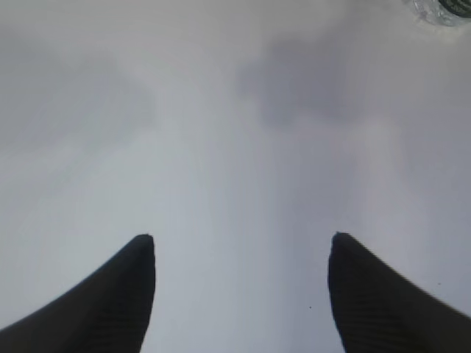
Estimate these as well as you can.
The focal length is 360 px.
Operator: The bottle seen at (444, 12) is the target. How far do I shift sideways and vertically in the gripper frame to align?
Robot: Go 0.144 m right and 0.080 m up.
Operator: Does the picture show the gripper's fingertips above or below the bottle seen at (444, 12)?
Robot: The gripper's fingertips appear below the bottle seen at (444, 12) in the picture.
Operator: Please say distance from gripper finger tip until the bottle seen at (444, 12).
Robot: Something like 0.243 m.
